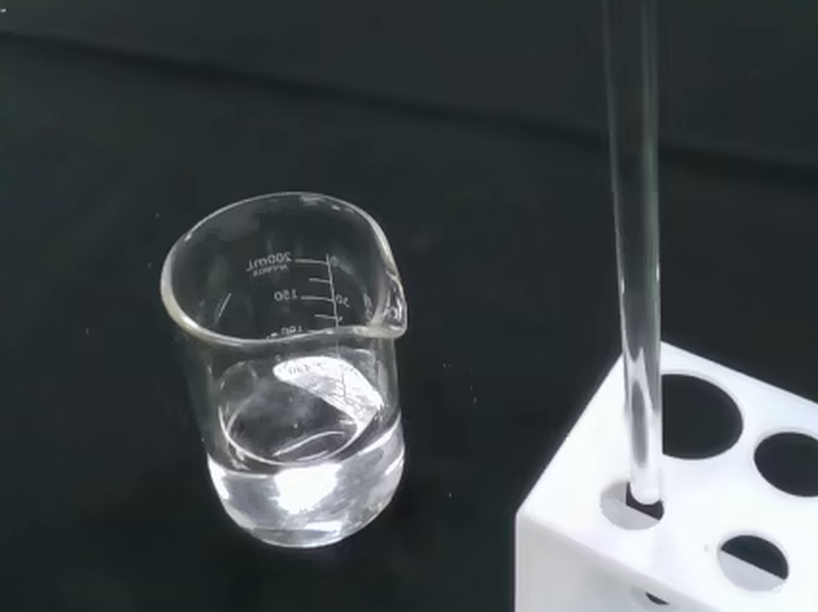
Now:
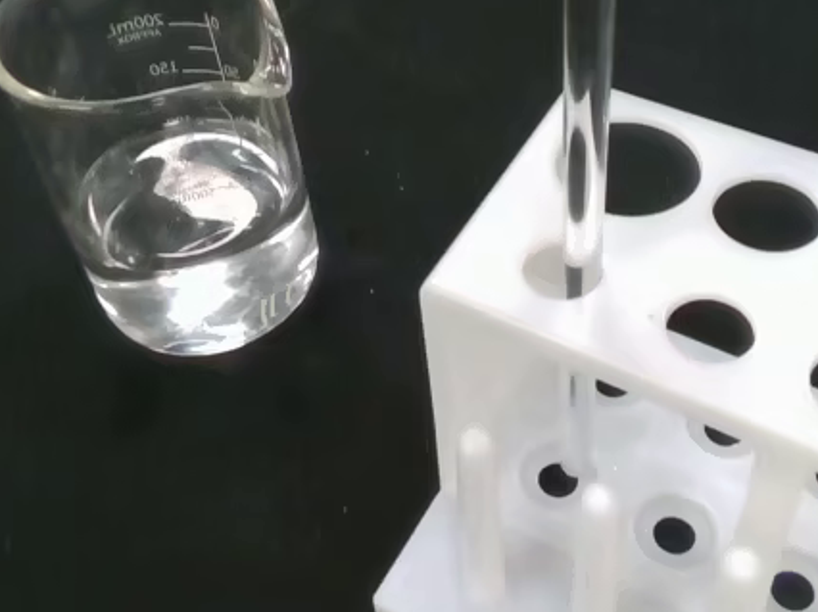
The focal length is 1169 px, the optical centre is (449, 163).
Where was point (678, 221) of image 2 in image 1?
[725, 466]
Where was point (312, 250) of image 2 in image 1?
[400, 454]
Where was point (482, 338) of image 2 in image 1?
[564, 557]
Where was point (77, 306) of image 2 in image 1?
[196, 491]
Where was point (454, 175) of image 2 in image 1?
[520, 391]
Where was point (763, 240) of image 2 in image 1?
[795, 486]
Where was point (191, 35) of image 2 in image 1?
[312, 270]
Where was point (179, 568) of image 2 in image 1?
out of view
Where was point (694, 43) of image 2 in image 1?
[730, 279]
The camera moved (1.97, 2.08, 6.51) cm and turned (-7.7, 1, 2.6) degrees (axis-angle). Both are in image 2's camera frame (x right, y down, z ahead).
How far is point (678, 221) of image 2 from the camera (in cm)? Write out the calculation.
Same point in image 1: (725, 466)
Lens distortion: small
Corrected for the turn = (725, 466) rotated by (7.7, -1, -2.6) degrees = (707, 290)
Disparity in y = 290 − 221 = 69 px
Pixels from centre = 290 − 163 = 127 px
Depth = (focal length × move down − pixels from centre × move ahead) / disparity = (1169 × 2.08 − 127 × 6.51) / 69 = (2431.52 − 826.77) / 69 = 1604.75 / 69 = 23.3 cm
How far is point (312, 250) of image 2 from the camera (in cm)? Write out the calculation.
Same point in image 1: (400, 454)
Lens distortion: small
Corrected for the turn = (400, 454) rotated by (7.7, -1, -2.6) degrees = (390, 294)
Disparity in x = 390 − 312 = 78 px
Pixels from centre = 390 − 449 = -59 px
Depth = (focal length × move right − pixels from centre × move ahead) / disparity = (1169 × 1.97 − (-59) × 6.51) / 78 = (2302.93 − (-384.09)) / 78 = 2687.02 / 78 = 34.4 cm
